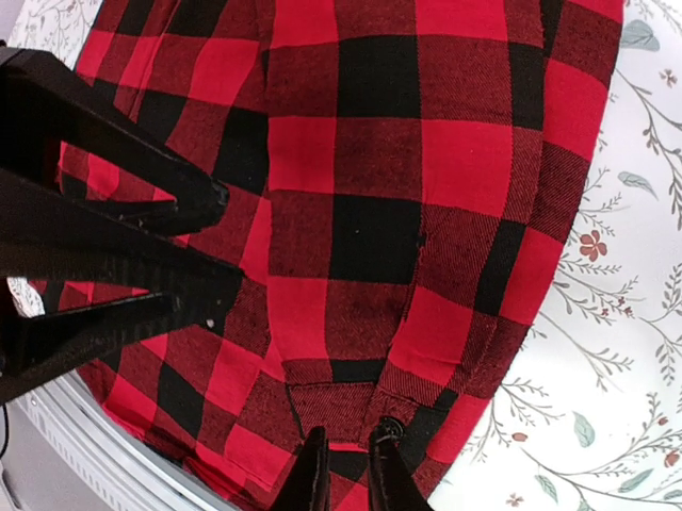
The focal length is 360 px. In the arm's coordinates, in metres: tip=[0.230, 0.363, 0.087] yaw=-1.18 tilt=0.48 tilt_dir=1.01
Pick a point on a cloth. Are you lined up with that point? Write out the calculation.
Cloth: pixel (370, 314)
Where the gripper would land: (385, 371)
Error right in the image: about -0.008 m
Error up in the image: about 0.024 m
Image right, in the arm's axes = (cos(yaw), sin(yaw)) = (cos(-1.18), sin(-1.18)) = (0.381, -0.925)
Image up, in the arm's axes = (-sin(yaw), cos(yaw)) = (0.925, 0.381)
Move = error right * image right + error up * image up = -0.008 * (0.381, -0.925) + 0.024 * (0.925, 0.381) = (0.019, 0.017) m
New position = tip + move = (0.230, 0.363) + (0.019, 0.017) = (0.249, 0.380) m
Distance to move = sqrt(0.019^2 + 0.017^2) = 0.025 m
Lined up (within 0.02 m)? 0.025 >= 0.02, so no
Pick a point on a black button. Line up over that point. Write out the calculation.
Black button: pixel (391, 426)
Where the gripper would land: (385, 371)
Error right in the image: about 0.003 m
Error up in the image: about -0.027 m
Image right, in the arm's axes = (cos(yaw), sin(yaw)) = (cos(-1.18), sin(-1.18)) = (0.381, -0.925)
Image up, in the arm's axes = (-sin(yaw), cos(yaw)) = (0.925, 0.381)
Move = error right * image right + error up * image up = 0.003 * (0.381, -0.925) + (-0.027) * (0.925, 0.381) = (-0.024, -0.013) m
New position = tip + move = (0.230, 0.363) + (-0.024, -0.013) = (0.206, 0.350) m
Distance to move = sqrt((-0.024)^2 + (-0.013)^2) = 0.027 m
Lined up already (within 0.02 m)? 0.027 >= 0.02, so no
